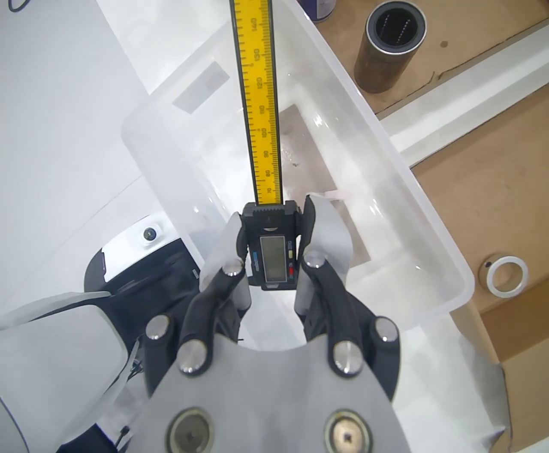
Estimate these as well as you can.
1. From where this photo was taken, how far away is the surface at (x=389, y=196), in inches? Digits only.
9.4
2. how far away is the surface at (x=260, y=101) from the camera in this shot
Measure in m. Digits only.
0.091
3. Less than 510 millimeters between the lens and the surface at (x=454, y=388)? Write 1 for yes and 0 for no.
1
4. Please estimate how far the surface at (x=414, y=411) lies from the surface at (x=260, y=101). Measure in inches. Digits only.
16.7
